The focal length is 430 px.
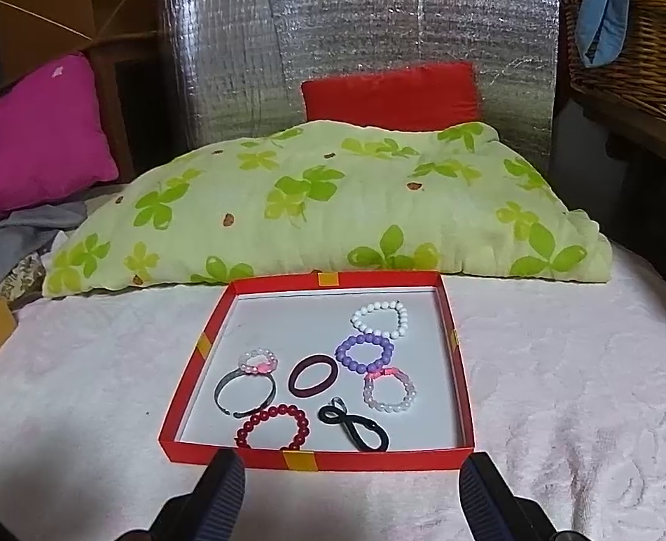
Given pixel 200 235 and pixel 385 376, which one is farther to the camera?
pixel 200 235

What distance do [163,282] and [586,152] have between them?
103.9 centimetres

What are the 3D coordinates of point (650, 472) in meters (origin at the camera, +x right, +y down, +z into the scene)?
(0.288, 0.169, 0.277)

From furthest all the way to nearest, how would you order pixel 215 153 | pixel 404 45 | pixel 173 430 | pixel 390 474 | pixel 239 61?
pixel 239 61 → pixel 404 45 → pixel 215 153 → pixel 173 430 → pixel 390 474

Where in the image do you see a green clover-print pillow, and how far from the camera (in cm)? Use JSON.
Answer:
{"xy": [334, 208], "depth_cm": 57.3}

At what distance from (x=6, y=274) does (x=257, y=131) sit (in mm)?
741

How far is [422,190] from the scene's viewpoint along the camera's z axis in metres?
0.563

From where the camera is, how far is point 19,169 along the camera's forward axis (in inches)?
29.33

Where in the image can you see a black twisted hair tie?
(355, 425)

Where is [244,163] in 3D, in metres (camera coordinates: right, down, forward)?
(-0.140, -0.175, 0.668)

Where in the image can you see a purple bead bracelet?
[365, 352]

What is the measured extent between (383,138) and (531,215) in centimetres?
34.3

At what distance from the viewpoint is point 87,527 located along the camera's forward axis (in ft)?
0.922

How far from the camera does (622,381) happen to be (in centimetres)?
38.1

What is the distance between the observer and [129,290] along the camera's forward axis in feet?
2.069

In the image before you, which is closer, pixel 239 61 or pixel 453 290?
pixel 453 290

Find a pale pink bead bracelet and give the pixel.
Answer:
(390, 392)

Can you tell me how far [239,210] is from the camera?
597 millimetres

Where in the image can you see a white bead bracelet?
(379, 318)

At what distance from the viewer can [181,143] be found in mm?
1174

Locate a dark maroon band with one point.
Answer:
(313,376)

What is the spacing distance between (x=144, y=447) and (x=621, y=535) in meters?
0.434

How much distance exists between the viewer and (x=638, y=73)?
0.530m
